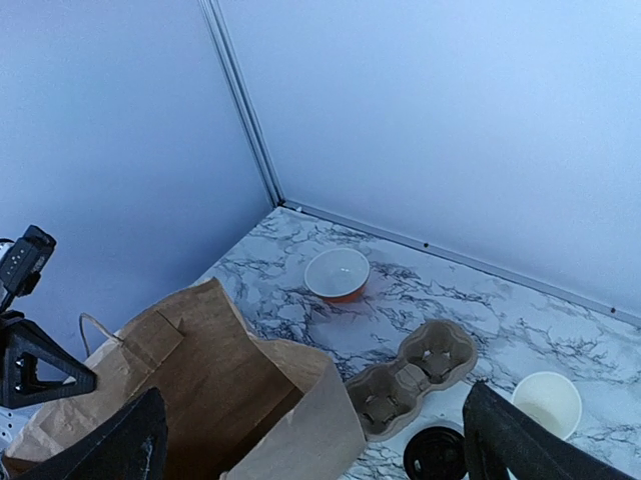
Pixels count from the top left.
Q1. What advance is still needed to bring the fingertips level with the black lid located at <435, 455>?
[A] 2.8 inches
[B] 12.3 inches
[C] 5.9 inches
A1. C

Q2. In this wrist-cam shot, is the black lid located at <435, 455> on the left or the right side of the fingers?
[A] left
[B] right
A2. B

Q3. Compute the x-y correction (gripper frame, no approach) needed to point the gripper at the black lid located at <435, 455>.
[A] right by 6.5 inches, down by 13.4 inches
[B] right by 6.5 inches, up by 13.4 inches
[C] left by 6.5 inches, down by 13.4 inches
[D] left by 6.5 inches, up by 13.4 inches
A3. A

